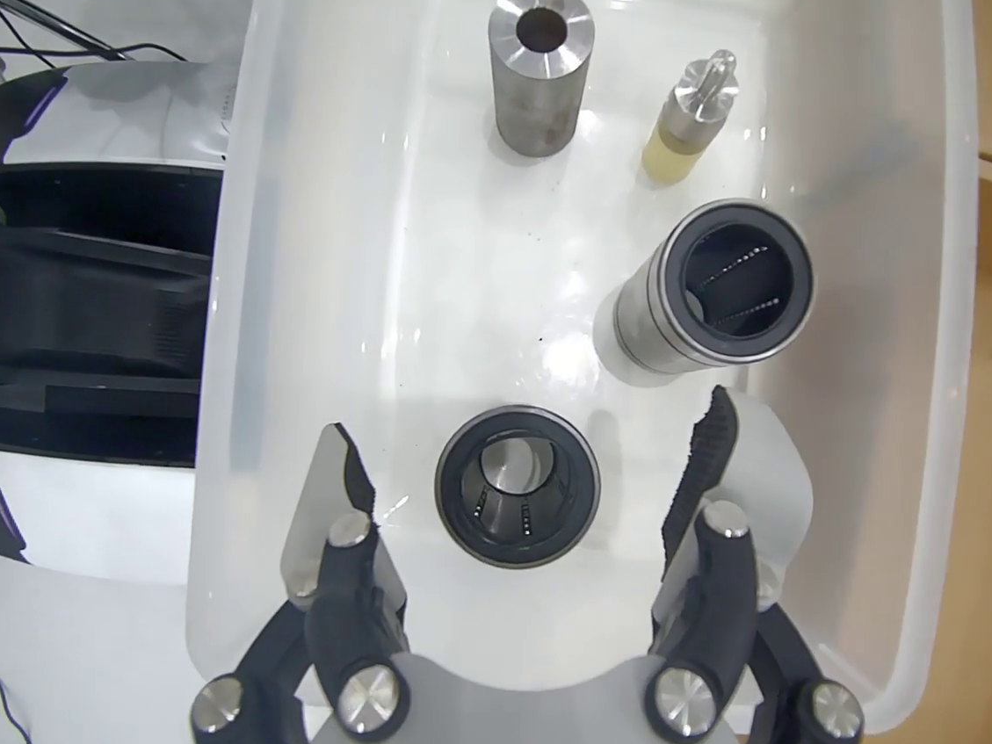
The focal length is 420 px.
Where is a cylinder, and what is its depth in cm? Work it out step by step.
Pixel: (539, 72)
Edge pixels: (491, 68), (588, 68)
Apparent span = 588 − 491 = 97 px
Real span ≈ 3.4 cm
Depth = focal length × real span / apparent span = 420 × 3.4 / 97 = 14.7 cm
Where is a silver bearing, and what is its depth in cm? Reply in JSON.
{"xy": [708, 291], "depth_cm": 17.8}
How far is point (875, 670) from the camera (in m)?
0.118
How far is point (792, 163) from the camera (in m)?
0.181
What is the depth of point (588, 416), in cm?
20.0
